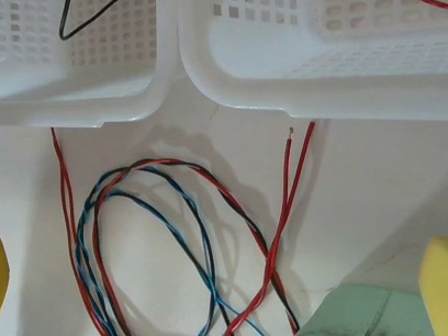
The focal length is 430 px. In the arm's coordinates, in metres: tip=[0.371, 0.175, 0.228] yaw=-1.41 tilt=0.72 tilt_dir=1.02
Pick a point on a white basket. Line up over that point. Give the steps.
White basket: pixel (299, 22)
Where the gripper would land: (399, 152)
Error right in the picture ≈ -0.063 m
Error up in the picture ≈ 0.085 m
Picture right, in the arm's axes = (cos(yaw), sin(yaw)) = (cos(-1.41), sin(-1.41)) = (0.160, -0.987)
Picture up, in the arm's axes = (-sin(yaw), cos(yaw)) = (0.987, 0.160)
Move = error right · picture right + error up · picture up = -0.063 · (0.160, -0.987) + 0.085 · (0.987, 0.160) = (0.074, 0.076) m
Target = tip + move = (0.371, 0.175) + (0.074, 0.076) = (0.445, 0.251) m
Length of the move = √(0.074² + 0.076²) = 0.106 m
Lined up before the move (within 0.02 m)? 0.106 ≥ 0.02, so no
